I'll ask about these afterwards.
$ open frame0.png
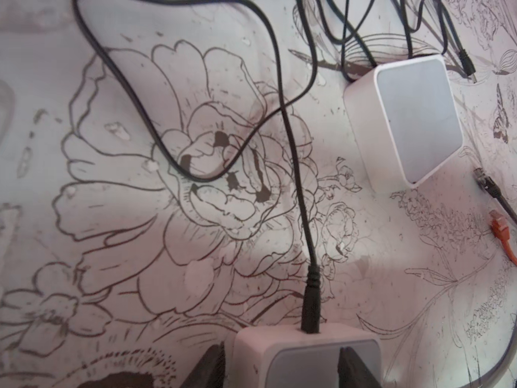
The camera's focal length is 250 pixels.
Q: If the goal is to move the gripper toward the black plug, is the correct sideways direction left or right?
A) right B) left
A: A
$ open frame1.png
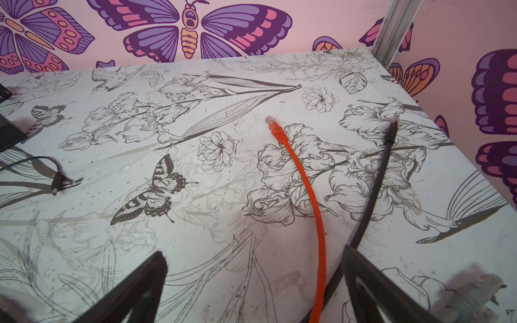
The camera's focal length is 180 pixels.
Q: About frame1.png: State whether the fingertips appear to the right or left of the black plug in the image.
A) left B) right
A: B
